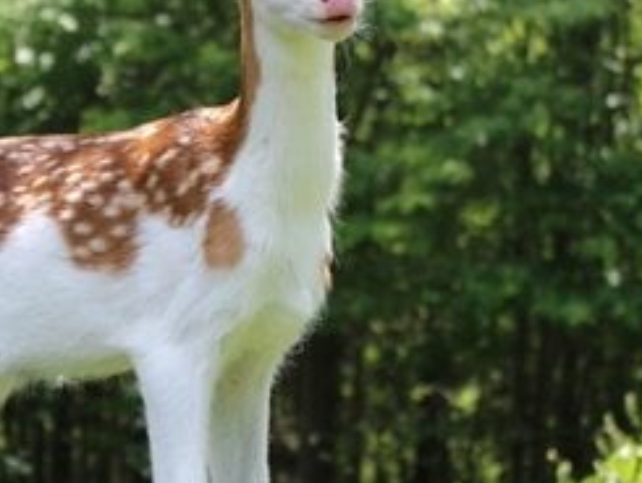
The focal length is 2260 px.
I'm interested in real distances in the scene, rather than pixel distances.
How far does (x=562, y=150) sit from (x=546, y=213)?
58cm

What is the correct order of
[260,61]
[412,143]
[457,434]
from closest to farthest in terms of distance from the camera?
[260,61] < [412,143] < [457,434]

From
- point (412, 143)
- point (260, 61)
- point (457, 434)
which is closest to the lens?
point (260, 61)

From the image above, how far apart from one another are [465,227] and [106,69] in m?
3.94

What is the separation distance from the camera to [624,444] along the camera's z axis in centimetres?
1122

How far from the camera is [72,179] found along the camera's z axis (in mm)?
4035

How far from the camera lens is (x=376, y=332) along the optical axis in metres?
22.8

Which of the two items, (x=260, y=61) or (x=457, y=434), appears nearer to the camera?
(x=260, y=61)

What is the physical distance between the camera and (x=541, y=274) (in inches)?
792

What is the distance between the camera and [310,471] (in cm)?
2104

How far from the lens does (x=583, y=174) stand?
66.8 feet

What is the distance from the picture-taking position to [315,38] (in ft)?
12.5

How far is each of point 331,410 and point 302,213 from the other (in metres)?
17.7

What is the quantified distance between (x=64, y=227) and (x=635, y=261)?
16.4 m

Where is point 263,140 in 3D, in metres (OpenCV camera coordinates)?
(-0.10, -0.17, 3.86)

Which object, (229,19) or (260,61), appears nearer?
(260,61)

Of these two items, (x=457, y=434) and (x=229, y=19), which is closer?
(x=229, y=19)

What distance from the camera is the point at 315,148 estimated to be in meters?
3.87

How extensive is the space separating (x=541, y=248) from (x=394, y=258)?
1.49 m

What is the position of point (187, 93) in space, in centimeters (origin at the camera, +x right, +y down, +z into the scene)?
(-114, -126, 1928)

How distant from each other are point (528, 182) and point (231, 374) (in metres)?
16.6

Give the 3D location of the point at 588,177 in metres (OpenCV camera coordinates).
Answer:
(2.36, -0.57, 20.24)

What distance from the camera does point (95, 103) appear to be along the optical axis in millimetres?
21184
